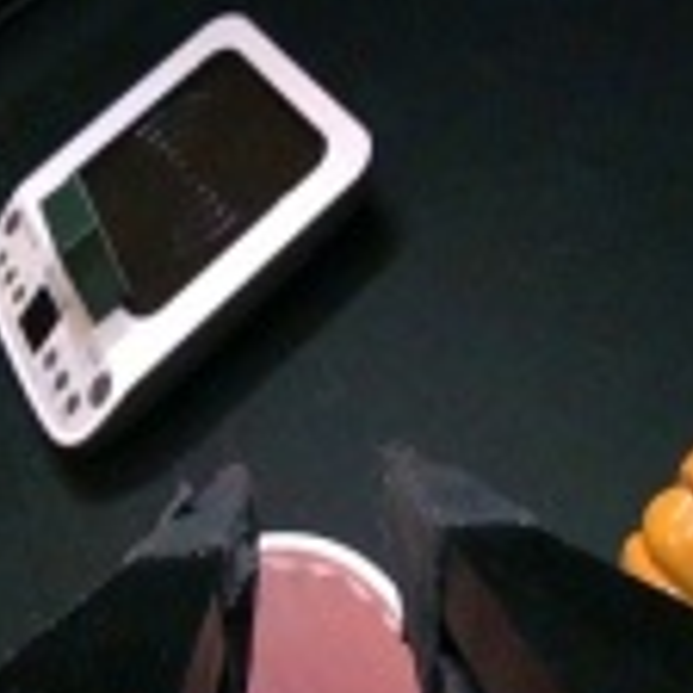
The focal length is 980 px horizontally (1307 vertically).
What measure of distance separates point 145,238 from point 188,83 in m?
0.09

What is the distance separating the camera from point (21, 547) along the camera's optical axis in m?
0.47

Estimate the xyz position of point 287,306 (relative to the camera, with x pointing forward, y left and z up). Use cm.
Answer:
(50.6, 3.1, 1.5)

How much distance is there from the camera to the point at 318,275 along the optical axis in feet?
1.68

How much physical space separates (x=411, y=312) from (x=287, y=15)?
0.22 m

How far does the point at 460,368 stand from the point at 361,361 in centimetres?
4.9

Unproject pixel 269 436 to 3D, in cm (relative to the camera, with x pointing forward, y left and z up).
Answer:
(46.6, 3.8, -3.2)

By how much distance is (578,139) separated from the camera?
517mm

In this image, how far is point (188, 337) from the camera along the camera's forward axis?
467 mm

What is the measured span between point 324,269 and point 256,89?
0.286 ft

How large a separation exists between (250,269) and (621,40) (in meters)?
0.23

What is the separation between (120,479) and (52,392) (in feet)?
0.15

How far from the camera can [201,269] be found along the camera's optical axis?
0.48m

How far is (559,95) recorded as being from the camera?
1.763 ft

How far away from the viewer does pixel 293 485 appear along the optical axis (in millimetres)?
448

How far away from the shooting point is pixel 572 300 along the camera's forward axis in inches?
18.31

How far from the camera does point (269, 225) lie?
48.3 cm

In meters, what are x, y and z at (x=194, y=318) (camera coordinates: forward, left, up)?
(0.467, 0.074, 0.010)
